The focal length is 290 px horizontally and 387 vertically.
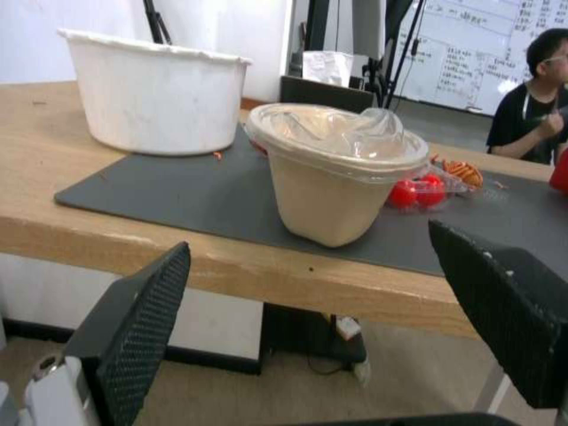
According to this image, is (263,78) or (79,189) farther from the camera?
(263,78)

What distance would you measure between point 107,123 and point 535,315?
1.206 feet

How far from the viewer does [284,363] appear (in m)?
1.145

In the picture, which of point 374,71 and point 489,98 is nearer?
point 374,71

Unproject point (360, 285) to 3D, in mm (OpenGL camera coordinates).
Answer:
(51, -35, -191)

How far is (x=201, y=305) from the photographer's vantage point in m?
1.028

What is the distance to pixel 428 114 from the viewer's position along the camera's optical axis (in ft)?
8.780

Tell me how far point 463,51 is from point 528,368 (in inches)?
115.58

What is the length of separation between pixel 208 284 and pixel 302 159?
0.300 feet

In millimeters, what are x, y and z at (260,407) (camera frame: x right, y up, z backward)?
(-78, -494, -985)

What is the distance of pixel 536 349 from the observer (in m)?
0.068

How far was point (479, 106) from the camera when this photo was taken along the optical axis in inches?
99.57

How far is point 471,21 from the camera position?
2328mm

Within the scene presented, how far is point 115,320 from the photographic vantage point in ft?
0.249

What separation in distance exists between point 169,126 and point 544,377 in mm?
329

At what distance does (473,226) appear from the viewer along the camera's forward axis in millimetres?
304

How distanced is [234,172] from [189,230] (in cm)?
12.4

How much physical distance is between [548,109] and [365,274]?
2.154 metres

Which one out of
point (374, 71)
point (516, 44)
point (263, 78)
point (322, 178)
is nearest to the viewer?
point (322, 178)

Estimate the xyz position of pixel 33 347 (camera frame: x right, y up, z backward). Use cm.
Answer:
(-92.4, -36.8, -106.0)

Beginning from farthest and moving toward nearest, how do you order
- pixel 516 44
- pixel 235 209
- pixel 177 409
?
pixel 516 44 > pixel 177 409 > pixel 235 209

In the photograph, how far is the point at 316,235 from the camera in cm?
21.4
